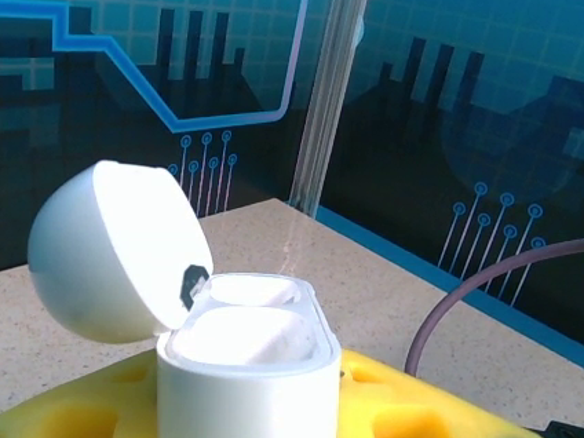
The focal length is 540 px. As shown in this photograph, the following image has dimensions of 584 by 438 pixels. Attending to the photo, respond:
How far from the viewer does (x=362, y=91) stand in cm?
84.0

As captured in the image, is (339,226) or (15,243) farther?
(339,226)

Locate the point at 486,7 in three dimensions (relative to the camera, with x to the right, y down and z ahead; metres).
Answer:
(0.248, -0.271, 0.693)

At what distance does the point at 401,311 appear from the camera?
2.226ft

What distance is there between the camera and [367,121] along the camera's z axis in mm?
847

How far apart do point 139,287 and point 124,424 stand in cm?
1.7

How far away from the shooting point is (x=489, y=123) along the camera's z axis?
2.375 ft

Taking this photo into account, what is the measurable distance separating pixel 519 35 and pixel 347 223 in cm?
38.0

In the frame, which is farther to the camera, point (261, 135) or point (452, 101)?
point (261, 135)

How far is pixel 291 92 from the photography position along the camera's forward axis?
2.720ft

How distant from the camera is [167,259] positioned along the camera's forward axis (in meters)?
0.074

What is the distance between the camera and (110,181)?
0.069 m

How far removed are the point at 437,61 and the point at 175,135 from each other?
375 mm

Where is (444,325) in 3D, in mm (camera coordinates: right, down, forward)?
(180, 127, 670)

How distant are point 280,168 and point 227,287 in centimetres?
80.1

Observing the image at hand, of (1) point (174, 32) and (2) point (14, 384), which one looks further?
(1) point (174, 32)

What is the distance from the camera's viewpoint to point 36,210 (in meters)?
0.586
